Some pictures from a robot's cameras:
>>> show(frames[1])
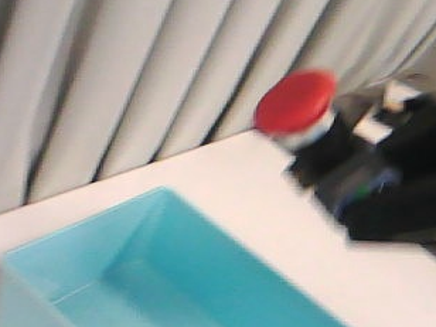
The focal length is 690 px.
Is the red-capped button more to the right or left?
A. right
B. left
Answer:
A
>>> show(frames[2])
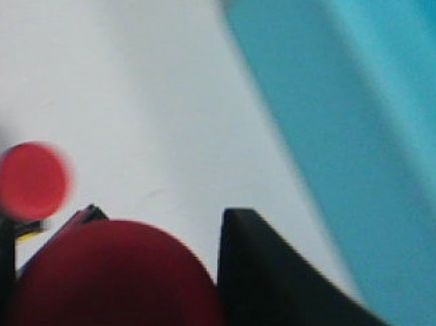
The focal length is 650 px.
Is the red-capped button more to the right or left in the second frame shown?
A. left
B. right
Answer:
A
